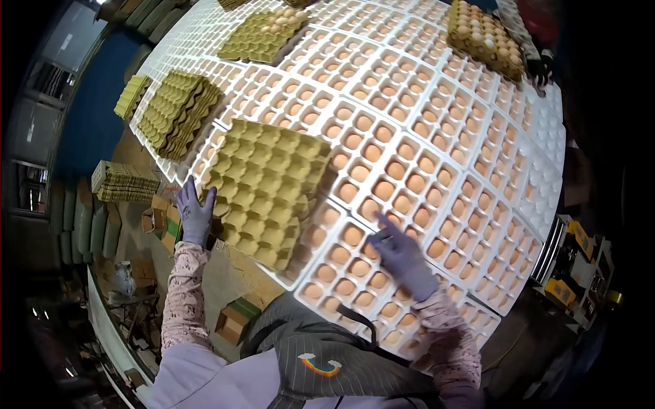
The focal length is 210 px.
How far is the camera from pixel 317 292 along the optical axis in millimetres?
496

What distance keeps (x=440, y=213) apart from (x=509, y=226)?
228 millimetres

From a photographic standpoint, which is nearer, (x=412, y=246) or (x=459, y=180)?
(x=412, y=246)

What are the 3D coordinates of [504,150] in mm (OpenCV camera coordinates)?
(538, -146, 410)

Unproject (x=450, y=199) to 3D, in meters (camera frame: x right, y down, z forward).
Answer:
(0.307, -0.005, 0.419)

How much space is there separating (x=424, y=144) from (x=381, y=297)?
0.373 m

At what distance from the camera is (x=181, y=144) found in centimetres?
55.7

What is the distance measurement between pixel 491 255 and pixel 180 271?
2.304 ft

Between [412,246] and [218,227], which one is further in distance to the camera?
[218,227]

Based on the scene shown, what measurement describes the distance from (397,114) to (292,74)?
0.332m

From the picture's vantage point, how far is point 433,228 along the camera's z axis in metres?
0.422

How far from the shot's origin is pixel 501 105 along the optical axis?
0.406 metres

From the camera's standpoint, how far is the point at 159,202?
1279 millimetres

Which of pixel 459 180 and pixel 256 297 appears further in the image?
pixel 256 297

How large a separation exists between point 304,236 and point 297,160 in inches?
7.19

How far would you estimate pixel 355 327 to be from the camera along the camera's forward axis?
0.444m

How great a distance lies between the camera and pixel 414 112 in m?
0.454

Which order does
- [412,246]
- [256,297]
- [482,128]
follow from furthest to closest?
[256,297], [482,128], [412,246]

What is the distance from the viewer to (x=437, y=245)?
0.434m

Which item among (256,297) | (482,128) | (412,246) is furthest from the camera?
(256,297)

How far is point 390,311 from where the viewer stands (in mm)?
443

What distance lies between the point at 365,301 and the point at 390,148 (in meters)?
0.377

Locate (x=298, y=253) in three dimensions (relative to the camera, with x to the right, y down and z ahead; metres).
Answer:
(-0.049, 0.132, 0.512)
